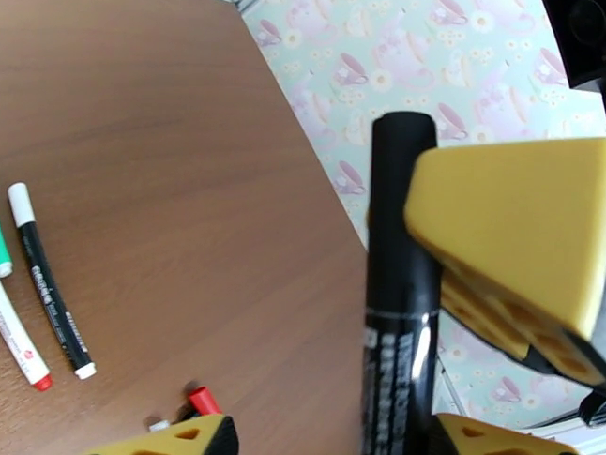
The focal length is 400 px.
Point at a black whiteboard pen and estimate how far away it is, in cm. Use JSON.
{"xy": [60, 318], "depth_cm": 20.7}
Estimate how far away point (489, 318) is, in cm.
9.0
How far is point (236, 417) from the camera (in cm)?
30.7
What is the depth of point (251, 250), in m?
0.416
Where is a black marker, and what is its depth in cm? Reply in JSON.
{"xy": [404, 274], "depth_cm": 7.0}
